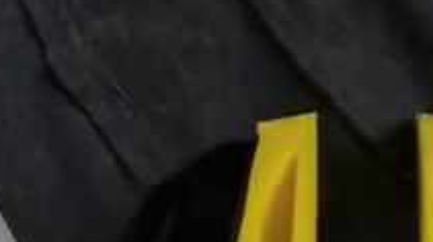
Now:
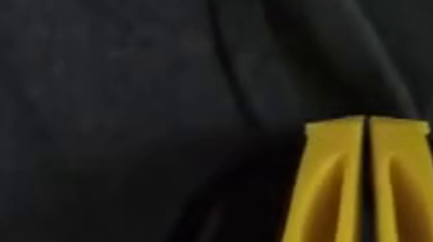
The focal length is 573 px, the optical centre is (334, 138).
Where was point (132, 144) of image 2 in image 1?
out of view
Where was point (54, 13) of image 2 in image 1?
out of view
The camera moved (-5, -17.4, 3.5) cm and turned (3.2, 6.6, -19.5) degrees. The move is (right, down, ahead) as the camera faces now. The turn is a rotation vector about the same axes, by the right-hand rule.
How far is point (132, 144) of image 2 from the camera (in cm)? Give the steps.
Same point in image 1: out of view, so can't triangulate
Depth by eye ≈ 18.1 cm
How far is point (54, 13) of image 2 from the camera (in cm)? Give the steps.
Same point in image 1: out of view, so can't triangulate
Depth by eye ≈ 19.2 cm
